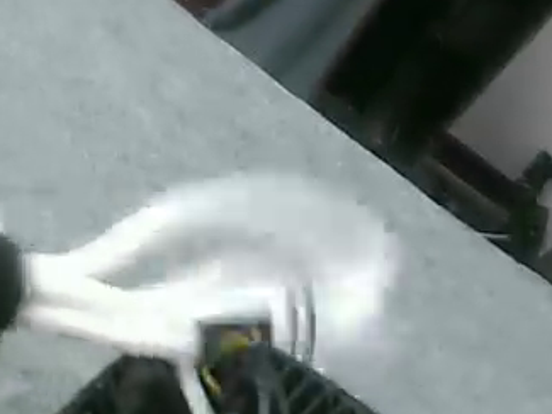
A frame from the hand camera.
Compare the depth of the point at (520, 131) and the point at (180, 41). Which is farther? The point at (520, 131)
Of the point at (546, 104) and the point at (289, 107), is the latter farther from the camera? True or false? False
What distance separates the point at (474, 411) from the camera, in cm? About 42 centimeters
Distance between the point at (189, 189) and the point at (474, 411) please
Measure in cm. About 20 centimeters
